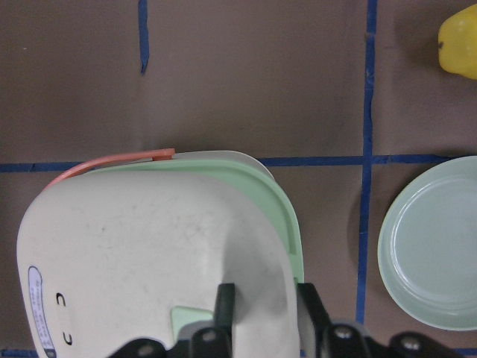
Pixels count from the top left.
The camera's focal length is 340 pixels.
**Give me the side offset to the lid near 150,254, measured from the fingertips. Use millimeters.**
I'd say 62 mm left.

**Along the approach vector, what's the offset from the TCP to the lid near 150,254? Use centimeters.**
Looks like 3.3 cm.

